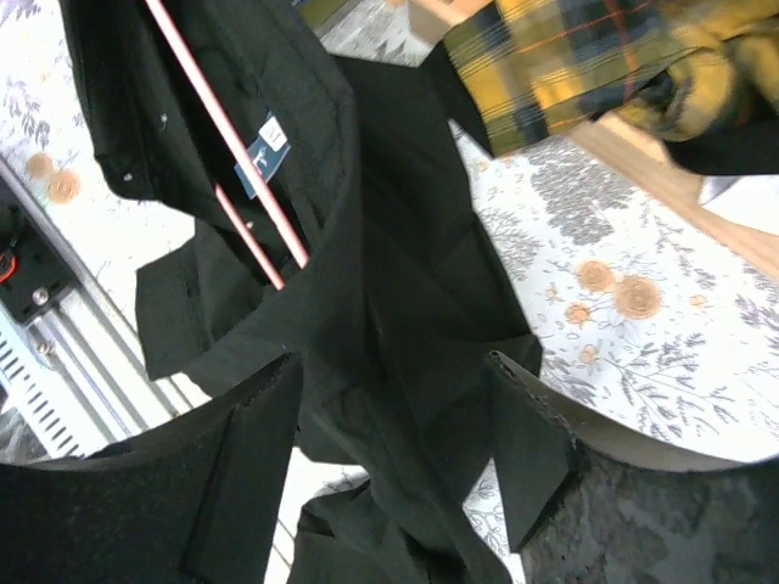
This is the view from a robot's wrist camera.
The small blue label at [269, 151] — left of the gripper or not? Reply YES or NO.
YES
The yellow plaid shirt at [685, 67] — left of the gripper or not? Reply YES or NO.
NO
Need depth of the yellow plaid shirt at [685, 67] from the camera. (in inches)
14 in
